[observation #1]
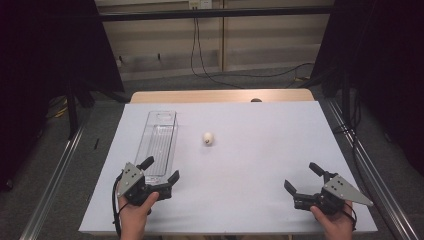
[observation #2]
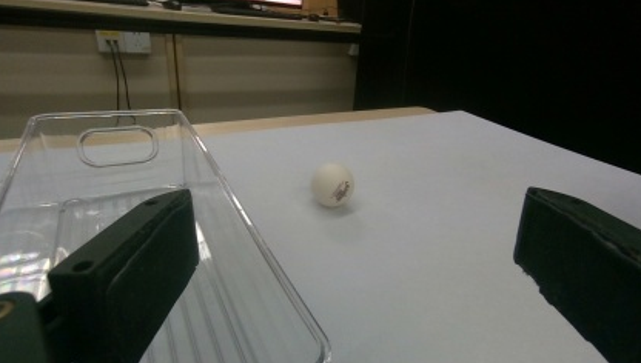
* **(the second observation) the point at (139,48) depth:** 49.4 in
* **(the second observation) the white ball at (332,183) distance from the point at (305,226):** 1.7 in
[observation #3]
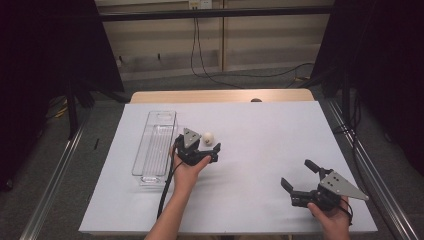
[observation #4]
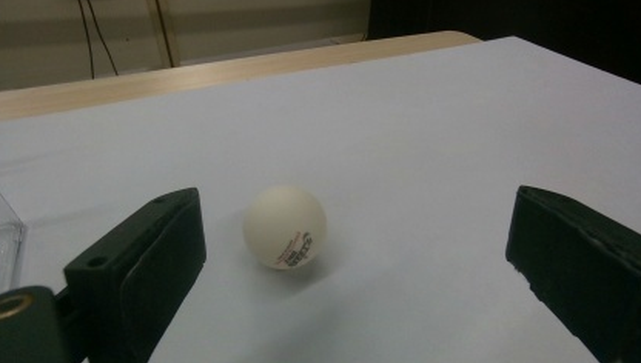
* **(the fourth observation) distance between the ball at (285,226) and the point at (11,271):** 5.1 in
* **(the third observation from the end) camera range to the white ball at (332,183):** 11.5 in
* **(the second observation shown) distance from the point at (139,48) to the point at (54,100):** 14.1 in
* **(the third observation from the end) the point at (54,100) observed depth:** 47.9 in
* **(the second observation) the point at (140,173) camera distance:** 11.7 in
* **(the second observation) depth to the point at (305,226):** 11.1 in
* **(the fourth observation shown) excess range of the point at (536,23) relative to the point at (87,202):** 26.1 in
